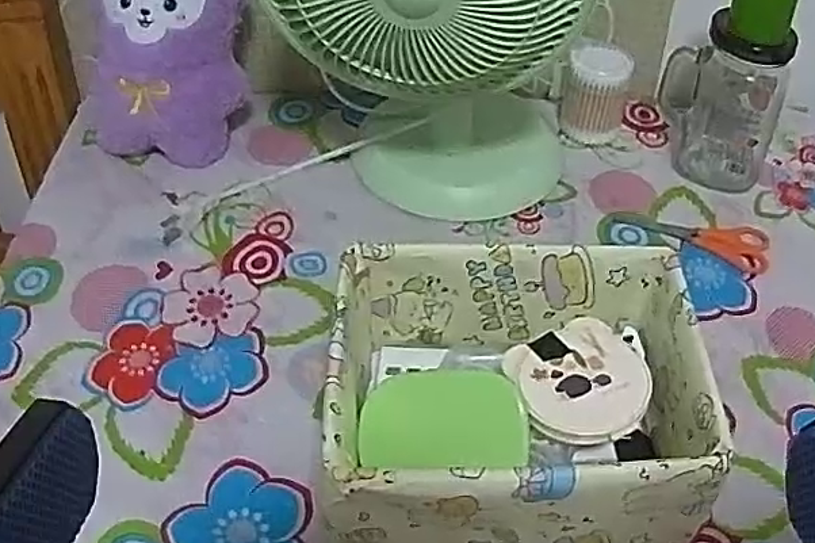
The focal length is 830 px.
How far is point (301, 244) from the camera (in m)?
0.63
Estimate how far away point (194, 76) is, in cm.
65.7
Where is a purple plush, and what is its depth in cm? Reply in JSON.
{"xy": [163, 34], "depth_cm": 63.7}
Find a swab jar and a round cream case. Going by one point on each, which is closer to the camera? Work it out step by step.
Swab jar: pixel (599, 90), depth ≈ 70.6 cm
Round cream case: pixel (584, 375), depth ≈ 44.3 cm
Compare the depths: 44.3 < 70.6
Closer to the camera: round cream case
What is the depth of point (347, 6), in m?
0.51
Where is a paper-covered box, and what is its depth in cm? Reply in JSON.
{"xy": [521, 508], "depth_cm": 37.8}
